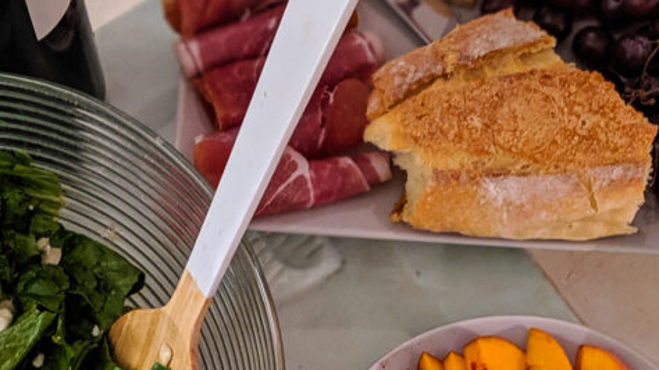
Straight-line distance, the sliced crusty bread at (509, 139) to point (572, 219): 49 mm.
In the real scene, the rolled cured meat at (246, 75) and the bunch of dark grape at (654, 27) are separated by 203 mm, point to point.
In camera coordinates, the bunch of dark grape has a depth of 875 mm.
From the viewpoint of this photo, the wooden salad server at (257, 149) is 701 mm away.
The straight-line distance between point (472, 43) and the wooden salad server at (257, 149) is 218 mm.
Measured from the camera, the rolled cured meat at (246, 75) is 881 mm away.
